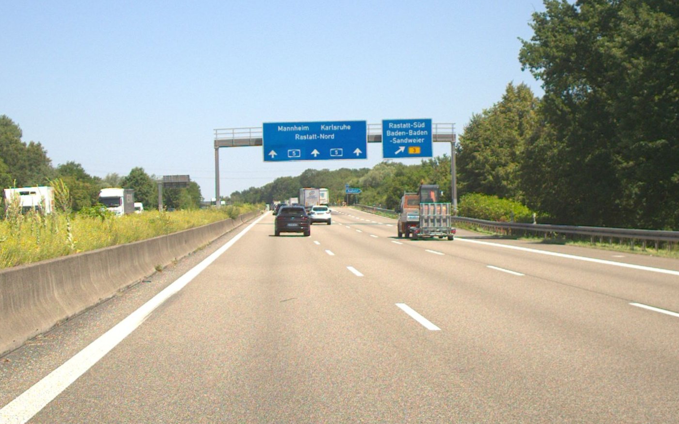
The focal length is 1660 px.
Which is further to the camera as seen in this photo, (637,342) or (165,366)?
(637,342)

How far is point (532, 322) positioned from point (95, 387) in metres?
9.57

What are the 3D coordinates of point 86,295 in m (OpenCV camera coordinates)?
(-3.68, 1.21, 24.08)

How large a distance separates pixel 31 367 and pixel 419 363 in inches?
151

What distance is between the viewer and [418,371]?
51.9ft

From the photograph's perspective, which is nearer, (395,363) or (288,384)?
(288,384)

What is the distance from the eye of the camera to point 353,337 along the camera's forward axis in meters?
19.9

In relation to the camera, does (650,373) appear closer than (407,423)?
No

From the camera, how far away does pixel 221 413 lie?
12459 millimetres

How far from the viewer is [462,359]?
675 inches

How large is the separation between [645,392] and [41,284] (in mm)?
8822

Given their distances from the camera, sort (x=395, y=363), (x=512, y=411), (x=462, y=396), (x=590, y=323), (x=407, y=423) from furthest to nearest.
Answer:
1. (x=590, y=323)
2. (x=395, y=363)
3. (x=462, y=396)
4. (x=512, y=411)
5. (x=407, y=423)

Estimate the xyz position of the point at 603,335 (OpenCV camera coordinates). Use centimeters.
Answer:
(322, 150, 2039)

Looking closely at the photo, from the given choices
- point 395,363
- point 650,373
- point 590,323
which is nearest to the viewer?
point 650,373

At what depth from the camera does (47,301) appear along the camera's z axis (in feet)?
67.0

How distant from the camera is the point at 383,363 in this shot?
16577 millimetres

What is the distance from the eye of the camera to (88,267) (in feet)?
82.6

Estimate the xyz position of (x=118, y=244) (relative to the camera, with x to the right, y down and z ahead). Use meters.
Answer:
(-4.18, 0.61, 31.35)

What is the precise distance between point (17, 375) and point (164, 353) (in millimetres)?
2717

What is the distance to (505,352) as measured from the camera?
58.7 ft

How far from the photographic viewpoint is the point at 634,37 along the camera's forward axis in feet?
238

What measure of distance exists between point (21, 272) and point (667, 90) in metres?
54.8

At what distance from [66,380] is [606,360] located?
5681 mm
